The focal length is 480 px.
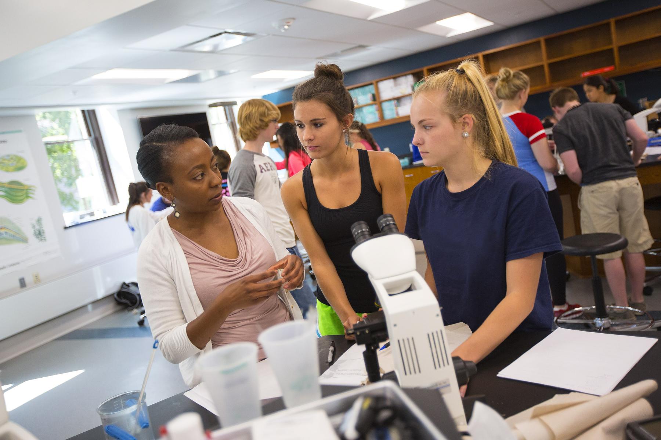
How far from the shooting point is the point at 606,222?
3232 mm

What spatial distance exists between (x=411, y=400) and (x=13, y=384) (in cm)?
475

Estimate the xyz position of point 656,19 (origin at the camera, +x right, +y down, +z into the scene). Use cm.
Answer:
(449, -277, 657)

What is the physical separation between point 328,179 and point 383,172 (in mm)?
201

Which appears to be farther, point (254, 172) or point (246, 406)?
point (254, 172)

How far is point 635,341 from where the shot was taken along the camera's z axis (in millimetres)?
1083

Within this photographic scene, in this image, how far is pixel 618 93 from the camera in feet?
16.3

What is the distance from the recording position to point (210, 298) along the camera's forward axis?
1.39 m

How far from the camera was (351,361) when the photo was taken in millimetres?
1216

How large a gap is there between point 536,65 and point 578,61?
0.61m

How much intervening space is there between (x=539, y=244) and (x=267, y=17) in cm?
364

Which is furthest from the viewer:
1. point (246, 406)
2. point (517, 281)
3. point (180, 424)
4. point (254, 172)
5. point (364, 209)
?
point (254, 172)

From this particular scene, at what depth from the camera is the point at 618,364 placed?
992 mm

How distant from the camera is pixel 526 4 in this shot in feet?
19.6

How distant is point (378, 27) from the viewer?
18.1 ft

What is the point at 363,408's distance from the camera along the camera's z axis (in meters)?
0.56

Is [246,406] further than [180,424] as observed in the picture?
Yes

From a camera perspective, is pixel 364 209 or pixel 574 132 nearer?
pixel 364 209

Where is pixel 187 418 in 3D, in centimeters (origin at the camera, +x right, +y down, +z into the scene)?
(-15, 21, 51)

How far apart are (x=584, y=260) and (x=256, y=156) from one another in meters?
2.81

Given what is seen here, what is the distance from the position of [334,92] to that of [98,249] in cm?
592

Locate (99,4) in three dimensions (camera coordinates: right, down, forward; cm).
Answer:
(-149, -139, 307)

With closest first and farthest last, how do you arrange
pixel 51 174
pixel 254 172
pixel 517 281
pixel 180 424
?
pixel 180 424
pixel 517 281
pixel 254 172
pixel 51 174
